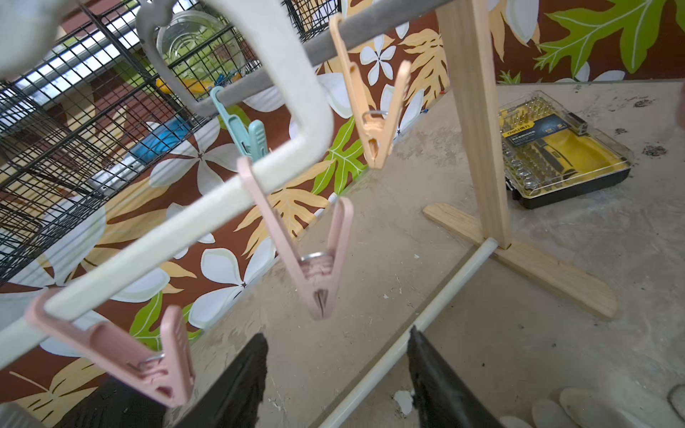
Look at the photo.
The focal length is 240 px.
the pink clip seen at column 160, row 375 left/right from fingers ... 3.0 inches to the left
range to the pink clip seen at column 160, row 375 ... 3.9 inches
wrist-cam vertical offset from the gripper's centerline to the pink clip seen at column 160, row 375 ... 0.6 inches down
